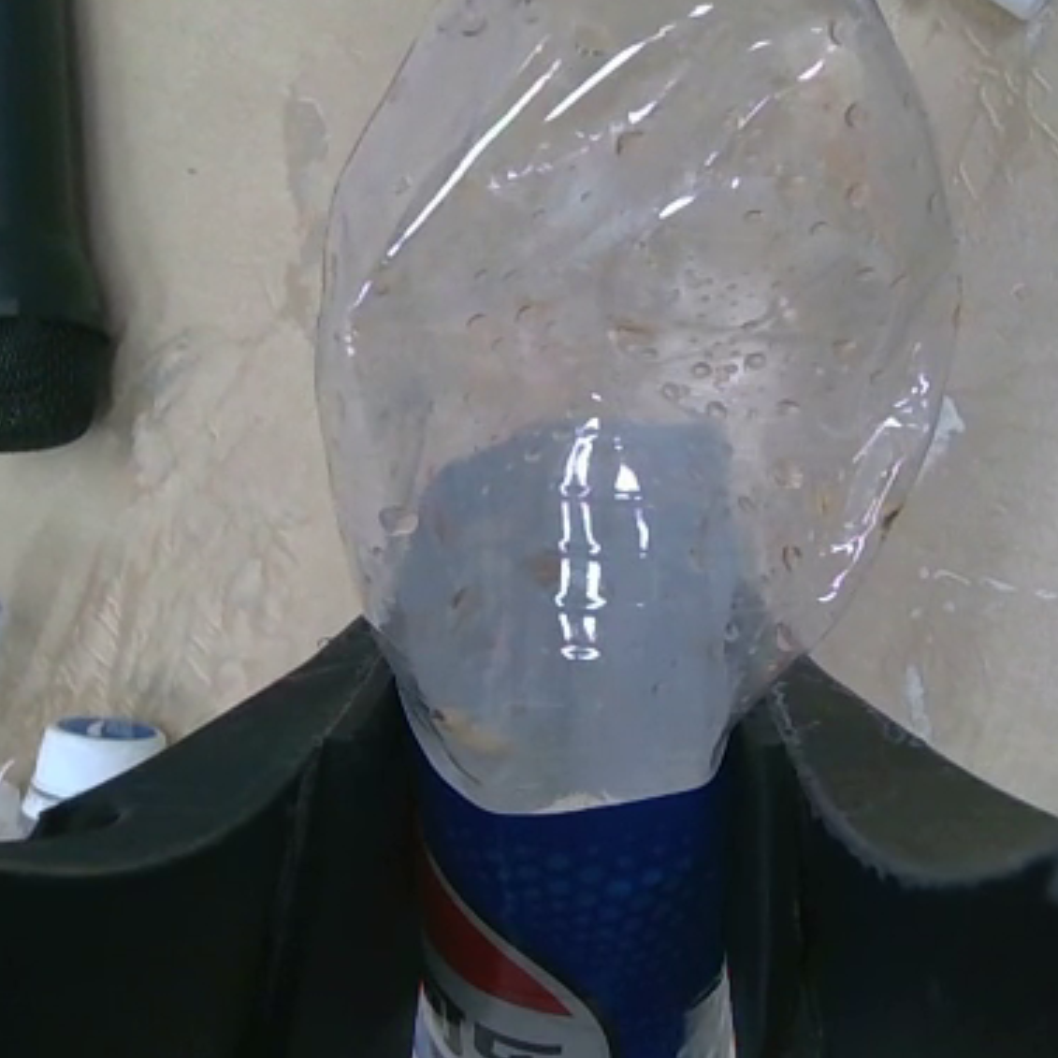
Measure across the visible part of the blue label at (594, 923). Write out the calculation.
Actual span ≈ 2.9 cm
Edges: (427, 923), (722, 923)
Span in pixels = 722 - 427 = 295 px
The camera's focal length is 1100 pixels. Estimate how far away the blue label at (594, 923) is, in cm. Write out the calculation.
Depth = focal length × actual span / span in pixels = 1100 × 2.9 / 295 = 10.8 cm
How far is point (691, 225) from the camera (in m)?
0.083
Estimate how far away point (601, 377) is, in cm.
8.4
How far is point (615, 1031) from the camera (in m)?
0.107
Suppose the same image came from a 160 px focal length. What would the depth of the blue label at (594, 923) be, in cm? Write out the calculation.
Depth = focal length × actual span / span in pixels = 160 × 2.9 / 295 = 1.6 cm
